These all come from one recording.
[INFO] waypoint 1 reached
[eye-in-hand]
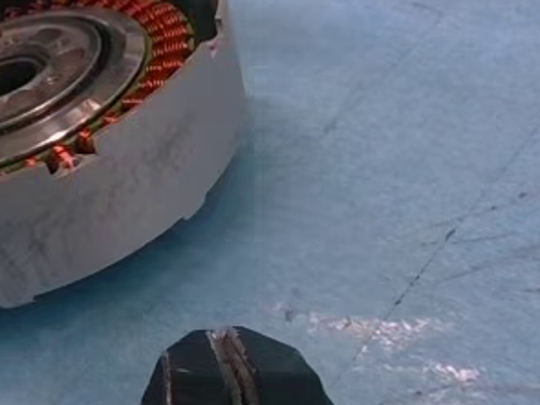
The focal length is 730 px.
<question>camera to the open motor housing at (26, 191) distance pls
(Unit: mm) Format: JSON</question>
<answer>{"answer_mm": 116}</answer>
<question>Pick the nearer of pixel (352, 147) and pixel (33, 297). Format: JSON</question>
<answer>{"answer": "pixel (33, 297)"}</answer>
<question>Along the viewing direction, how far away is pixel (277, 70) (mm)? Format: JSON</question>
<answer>{"answer_mm": 184}</answer>
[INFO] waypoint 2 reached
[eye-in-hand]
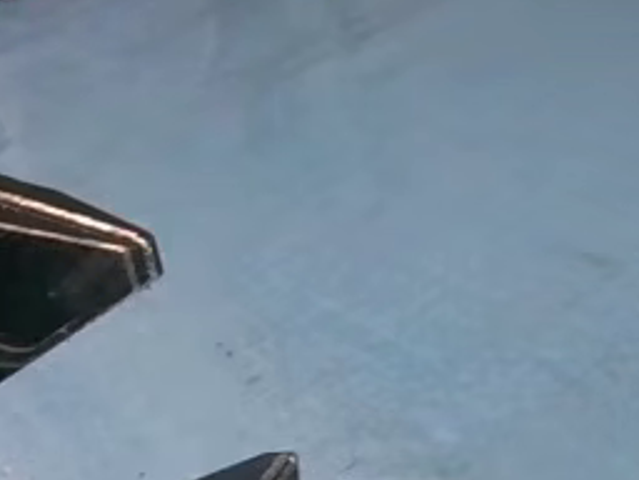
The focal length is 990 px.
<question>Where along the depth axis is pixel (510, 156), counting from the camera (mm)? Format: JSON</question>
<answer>{"answer_mm": 377}</answer>
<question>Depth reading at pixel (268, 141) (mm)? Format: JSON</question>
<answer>{"answer_mm": 451}</answer>
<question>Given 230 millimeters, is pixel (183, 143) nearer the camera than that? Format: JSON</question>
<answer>{"answer": false}</answer>
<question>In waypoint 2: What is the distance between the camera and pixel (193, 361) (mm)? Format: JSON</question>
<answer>{"answer_mm": 318}</answer>
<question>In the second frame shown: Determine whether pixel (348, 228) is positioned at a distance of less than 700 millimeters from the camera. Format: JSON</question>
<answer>{"answer": true}</answer>
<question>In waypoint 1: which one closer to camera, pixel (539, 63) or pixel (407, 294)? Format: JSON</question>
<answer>{"answer": "pixel (407, 294)"}</answer>
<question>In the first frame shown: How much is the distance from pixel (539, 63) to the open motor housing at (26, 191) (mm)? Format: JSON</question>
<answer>{"answer_mm": 114}</answer>
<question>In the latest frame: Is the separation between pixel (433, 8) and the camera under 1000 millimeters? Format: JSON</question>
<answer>{"answer": true}</answer>
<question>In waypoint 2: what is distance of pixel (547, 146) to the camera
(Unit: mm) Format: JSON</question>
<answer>{"answer_mm": 375}</answer>
